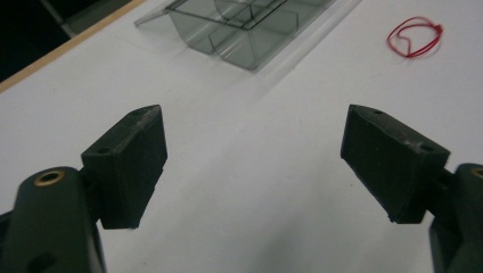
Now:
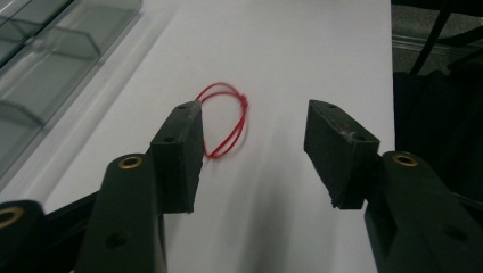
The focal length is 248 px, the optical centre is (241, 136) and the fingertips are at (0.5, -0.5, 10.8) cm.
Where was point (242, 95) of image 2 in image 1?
[438, 25]
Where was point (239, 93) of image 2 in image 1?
[434, 24]
